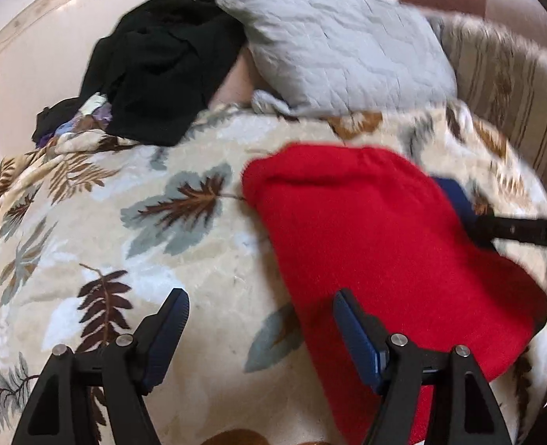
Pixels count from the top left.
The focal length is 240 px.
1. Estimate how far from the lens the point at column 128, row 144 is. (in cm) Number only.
35.7
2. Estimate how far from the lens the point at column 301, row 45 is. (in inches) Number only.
13.1
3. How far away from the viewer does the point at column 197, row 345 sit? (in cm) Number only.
15.2
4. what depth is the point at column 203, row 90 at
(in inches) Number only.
16.2
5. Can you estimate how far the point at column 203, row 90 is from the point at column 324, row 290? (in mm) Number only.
441
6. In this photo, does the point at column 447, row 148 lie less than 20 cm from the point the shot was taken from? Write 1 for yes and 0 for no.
0
